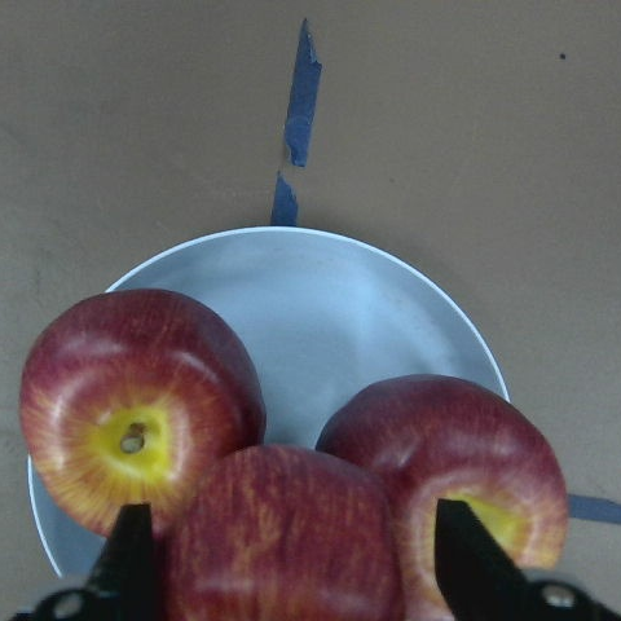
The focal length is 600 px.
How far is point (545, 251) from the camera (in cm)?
23.5
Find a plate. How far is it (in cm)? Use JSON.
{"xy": [331, 316], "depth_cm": 23.3}
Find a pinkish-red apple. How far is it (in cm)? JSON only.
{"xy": [280, 537], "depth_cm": 12.2}
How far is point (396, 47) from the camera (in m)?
0.23
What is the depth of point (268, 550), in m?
0.12
